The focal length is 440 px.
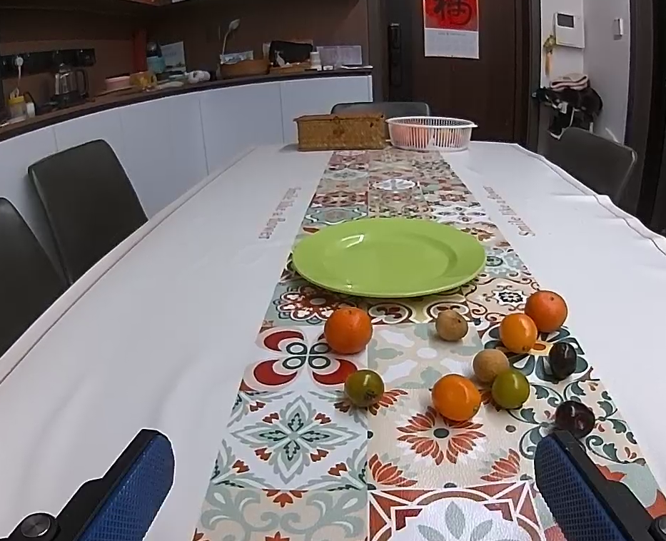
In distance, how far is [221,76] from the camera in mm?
2207

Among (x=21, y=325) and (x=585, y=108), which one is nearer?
(x=21, y=325)

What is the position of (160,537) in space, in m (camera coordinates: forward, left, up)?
(0.206, 0.103, -0.152)

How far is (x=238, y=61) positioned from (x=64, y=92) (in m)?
1.039

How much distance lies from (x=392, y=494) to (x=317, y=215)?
1.712 ft

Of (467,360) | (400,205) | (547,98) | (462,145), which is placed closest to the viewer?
(467,360)

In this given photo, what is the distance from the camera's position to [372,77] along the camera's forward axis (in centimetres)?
214.8

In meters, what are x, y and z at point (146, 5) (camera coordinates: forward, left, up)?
(1.833, 0.973, 1.394)

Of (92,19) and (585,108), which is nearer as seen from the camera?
(92,19)

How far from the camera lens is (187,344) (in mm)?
390

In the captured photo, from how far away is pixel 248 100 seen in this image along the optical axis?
213.3 centimetres

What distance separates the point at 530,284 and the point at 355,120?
35.26 inches

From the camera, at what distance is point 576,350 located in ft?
1.118

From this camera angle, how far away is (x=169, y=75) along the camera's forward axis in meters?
2.274

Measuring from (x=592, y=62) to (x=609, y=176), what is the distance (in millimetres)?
1773

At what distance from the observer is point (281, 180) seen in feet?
3.113

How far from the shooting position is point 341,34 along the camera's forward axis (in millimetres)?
2192
